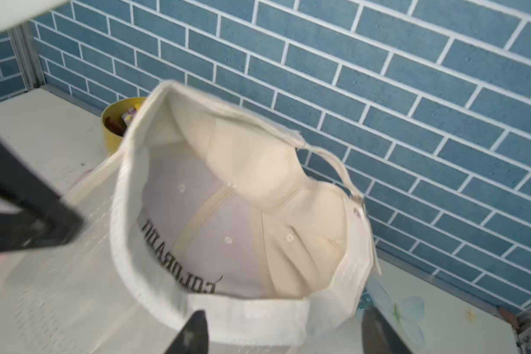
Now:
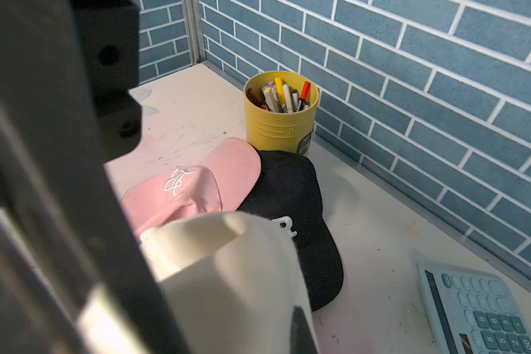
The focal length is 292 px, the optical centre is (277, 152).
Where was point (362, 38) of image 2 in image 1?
[216, 65]
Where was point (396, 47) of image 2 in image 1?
[245, 73]
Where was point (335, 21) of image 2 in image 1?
[190, 49]
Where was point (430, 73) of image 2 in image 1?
[273, 94]
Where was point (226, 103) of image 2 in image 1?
[81, 132]
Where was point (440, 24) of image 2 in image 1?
[274, 55]
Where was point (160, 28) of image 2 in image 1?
out of view
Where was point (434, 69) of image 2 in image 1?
[275, 91]
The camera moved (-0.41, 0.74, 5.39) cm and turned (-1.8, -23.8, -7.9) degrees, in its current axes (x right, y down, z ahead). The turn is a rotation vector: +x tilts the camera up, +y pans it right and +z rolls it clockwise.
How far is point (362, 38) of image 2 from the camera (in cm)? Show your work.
In image 1: (216, 65)
Lens distortion: small, but non-square pixels can throw off triangulation
Depth by eye ≈ 48.2 cm
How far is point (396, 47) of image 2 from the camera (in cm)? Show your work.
In image 1: (245, 73)
Lens distortion: small, but non-square pixels can throw off triangulation
Depth by eye ≈ 44.8 cm
